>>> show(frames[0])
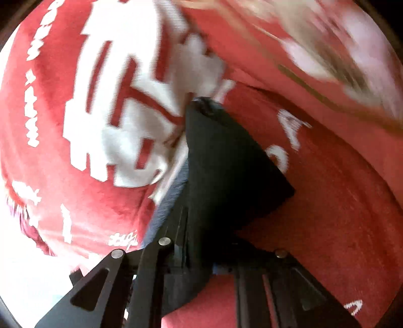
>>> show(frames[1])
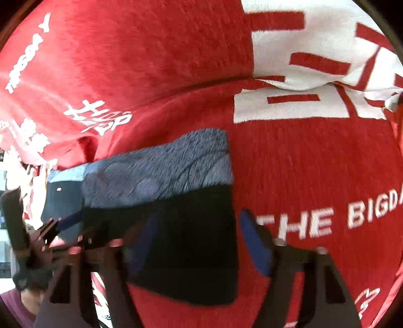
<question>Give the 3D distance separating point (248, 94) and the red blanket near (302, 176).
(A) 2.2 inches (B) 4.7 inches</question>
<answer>B</answer>
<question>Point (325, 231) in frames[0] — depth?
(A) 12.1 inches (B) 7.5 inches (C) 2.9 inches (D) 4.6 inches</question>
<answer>C</answer>
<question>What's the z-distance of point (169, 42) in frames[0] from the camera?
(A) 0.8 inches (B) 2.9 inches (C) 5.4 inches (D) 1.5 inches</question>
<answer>C</answer>
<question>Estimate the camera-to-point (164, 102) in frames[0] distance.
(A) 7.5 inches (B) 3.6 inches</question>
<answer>A</answer>
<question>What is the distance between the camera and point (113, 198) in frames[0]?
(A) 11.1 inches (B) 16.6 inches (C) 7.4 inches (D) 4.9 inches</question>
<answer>A</answer>
